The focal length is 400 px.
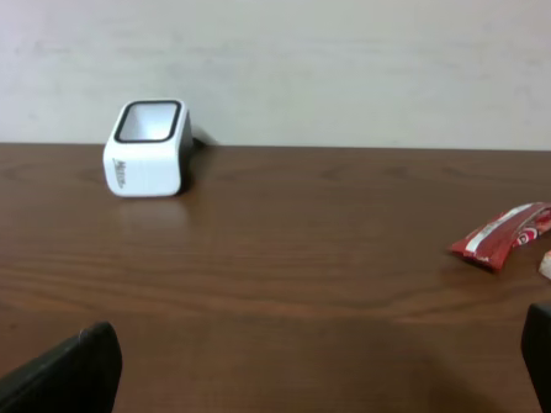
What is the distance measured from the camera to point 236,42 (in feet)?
1.795

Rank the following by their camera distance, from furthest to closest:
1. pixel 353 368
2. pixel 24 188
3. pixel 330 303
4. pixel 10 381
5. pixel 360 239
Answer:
pixel 24 188
pixel 360 239
pixel 330 303
pixel 353 368
pixel 10 381

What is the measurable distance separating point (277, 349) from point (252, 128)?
384mm

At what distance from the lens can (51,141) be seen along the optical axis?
0.668 meters

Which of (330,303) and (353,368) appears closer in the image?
(353,368)

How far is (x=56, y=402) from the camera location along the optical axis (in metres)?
0.078

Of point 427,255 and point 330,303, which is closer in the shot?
point 330,303

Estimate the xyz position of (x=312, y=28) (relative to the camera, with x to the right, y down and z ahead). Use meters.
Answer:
(0.050, -0.235, 0.524)

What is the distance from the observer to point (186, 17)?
54.0 cm

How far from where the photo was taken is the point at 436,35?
0.505 metres

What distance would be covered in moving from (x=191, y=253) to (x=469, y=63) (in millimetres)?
433

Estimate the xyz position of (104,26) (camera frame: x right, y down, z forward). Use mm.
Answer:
(-232, -246, 562)

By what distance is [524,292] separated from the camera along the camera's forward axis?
1.077ft

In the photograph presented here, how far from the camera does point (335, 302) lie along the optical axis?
0.336 m

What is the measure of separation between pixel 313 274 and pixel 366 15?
0.349 metres

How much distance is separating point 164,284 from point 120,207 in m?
0.159

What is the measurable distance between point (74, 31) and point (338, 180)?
1.369 feet

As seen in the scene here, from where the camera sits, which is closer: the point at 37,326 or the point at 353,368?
the point at 353,368

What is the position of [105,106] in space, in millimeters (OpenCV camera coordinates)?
(-255, -151, 624)

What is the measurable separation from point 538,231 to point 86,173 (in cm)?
56.0

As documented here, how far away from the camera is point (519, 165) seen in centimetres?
53.4

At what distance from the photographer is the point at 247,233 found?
429 millimetres

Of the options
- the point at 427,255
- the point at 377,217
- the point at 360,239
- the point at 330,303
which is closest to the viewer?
the point at 330,303
